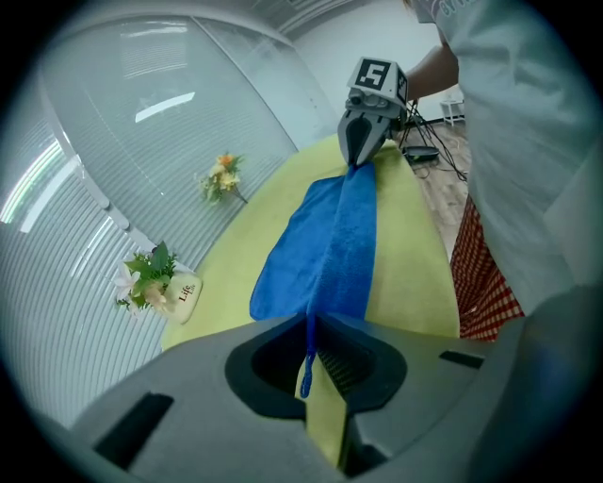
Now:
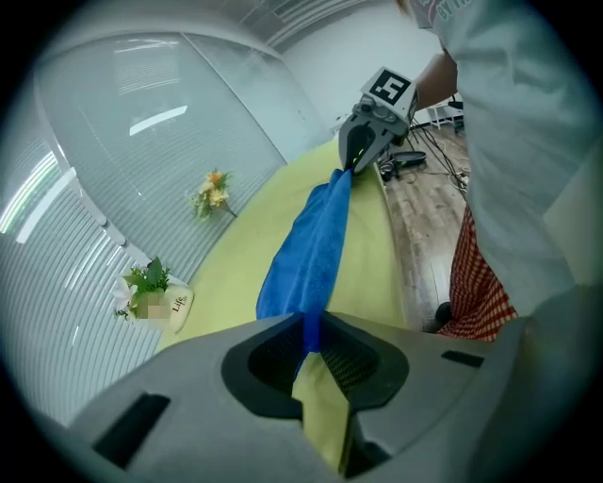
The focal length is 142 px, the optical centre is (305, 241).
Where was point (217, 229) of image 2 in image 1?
[227, 214]
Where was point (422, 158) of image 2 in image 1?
[435, 153]
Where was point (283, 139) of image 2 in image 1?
[294, 126]
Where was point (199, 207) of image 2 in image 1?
[208, 190]
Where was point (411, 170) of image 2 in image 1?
[423, 165]
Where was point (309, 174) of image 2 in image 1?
[328, 159]
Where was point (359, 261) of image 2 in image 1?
[404, 248]
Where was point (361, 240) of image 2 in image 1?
[403, 225]
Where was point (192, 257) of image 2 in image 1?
[200, 243]
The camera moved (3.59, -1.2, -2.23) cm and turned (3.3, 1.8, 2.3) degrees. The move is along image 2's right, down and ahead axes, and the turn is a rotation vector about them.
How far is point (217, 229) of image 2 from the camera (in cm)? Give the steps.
Same point in image 1: (227, 214)
Lens distortion: too large to triangulate
Depth by eye ≈ 57.0 cm
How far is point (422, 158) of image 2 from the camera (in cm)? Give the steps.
Same point in image 1: (435, 153)
Lens distortion: too large to triangulate
Depth by eye ≈ 130.0 cm
